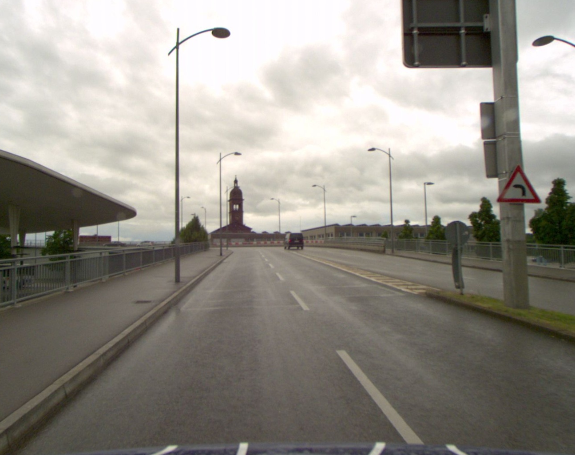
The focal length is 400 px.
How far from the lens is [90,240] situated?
71471 mm

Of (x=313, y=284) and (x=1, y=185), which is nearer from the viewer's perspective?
(x=313, y=284)

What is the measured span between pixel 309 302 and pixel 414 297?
9.04 ft

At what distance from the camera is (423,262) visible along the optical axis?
25325 millimetres

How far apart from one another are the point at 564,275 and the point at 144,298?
16278 millimetres

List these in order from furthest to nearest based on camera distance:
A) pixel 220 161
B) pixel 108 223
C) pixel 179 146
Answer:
pixel 108 223 > pixel 220 161 > pixel 179 146

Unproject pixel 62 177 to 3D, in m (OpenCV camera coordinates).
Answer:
(-12.08, -2.66, 20.47)

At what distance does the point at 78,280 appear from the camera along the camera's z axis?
10943 millimetres

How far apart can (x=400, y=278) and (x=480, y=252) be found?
11.8 metres

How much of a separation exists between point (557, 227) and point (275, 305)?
16832mm

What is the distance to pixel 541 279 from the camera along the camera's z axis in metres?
16.7

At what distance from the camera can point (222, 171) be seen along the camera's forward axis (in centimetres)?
3357

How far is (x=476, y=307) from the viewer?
8769 millimetres

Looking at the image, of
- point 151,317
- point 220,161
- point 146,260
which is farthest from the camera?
point 220,161

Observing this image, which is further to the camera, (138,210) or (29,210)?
(138,210)

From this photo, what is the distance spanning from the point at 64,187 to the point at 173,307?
53.3 ft

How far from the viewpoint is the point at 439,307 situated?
9046 mm

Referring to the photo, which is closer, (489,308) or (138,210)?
(489,308)

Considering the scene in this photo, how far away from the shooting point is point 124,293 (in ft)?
35.2

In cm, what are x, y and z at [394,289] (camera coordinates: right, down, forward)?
(309, 183, 1235)

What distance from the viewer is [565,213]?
801 inches

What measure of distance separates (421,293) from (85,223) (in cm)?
3430

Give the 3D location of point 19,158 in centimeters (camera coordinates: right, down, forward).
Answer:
(-1179, -300, 1656)
